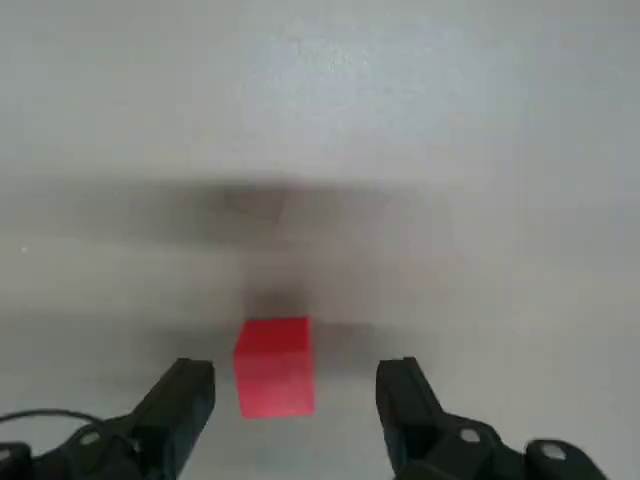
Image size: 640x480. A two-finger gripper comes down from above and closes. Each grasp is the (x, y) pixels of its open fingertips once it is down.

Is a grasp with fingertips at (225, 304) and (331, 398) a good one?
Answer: Yes

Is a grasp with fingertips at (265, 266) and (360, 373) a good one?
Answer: No

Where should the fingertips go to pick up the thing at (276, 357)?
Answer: [[224, 357], [333, 352]]

